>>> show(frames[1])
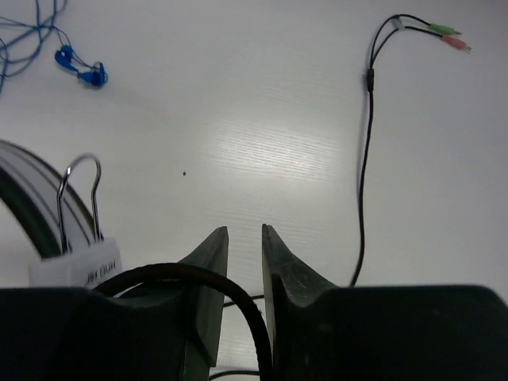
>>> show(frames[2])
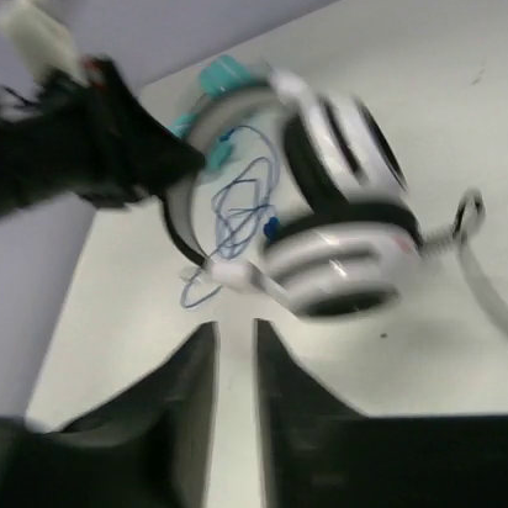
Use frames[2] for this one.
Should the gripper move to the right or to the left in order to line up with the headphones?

right

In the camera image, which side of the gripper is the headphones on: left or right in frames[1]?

left

